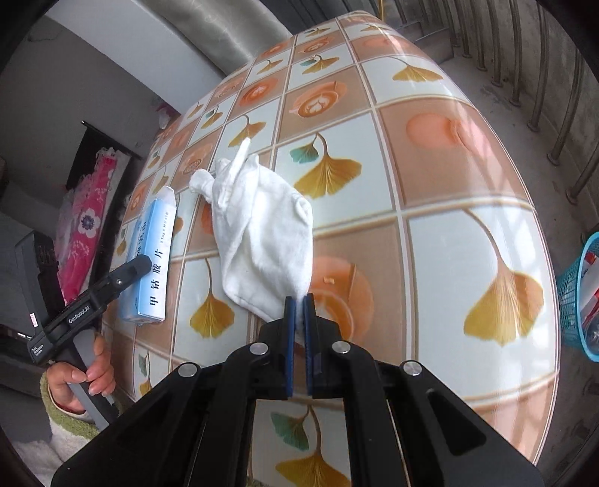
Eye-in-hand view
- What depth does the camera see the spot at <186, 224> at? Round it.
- 24 cm
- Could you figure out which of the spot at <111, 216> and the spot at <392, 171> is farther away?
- the spot at <111, 216>
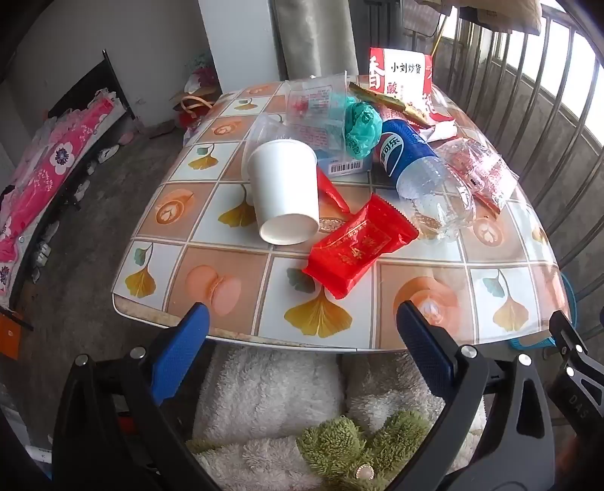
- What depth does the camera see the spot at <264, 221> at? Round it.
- 20 cm
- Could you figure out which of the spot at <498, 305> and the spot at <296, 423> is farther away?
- the spot at <296, 423>
